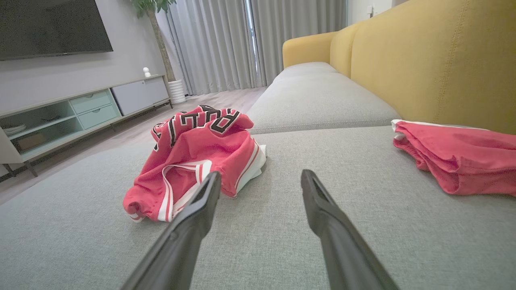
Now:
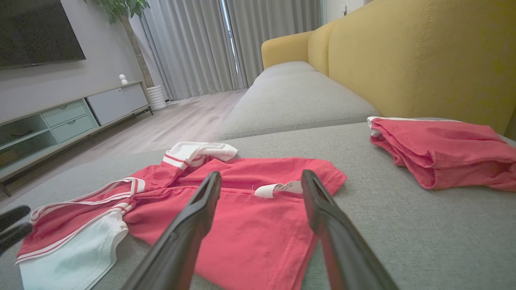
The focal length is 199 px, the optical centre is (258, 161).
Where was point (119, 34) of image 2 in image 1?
[145, 28]
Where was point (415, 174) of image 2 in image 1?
[438, 178]
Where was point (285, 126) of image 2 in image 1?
[304, 125]
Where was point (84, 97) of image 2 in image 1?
[110, 87]
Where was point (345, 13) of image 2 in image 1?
[371, 14]
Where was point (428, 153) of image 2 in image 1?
[453, 158]
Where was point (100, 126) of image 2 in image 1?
[122, 116]
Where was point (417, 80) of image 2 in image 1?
[444, 86]
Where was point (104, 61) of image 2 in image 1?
[130, 54]
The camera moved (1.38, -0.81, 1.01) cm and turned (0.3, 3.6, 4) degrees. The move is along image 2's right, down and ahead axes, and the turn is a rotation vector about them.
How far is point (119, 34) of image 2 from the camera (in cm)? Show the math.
In image 1: (145, 28)
Lens distortion: small
With the camera's turn undone = (145, 28) rotated by (-0.3, -3.6, -4) degrees = (119, 33)
Shift in y = 33 - 34 = -1 px, too small to triangulate
Depth by eye: about 283.3 cm
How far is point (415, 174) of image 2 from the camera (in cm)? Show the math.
In image 1: (438, 178)
Lens distortion: too large to triangulate
Depth by eye: about 23.4 cm
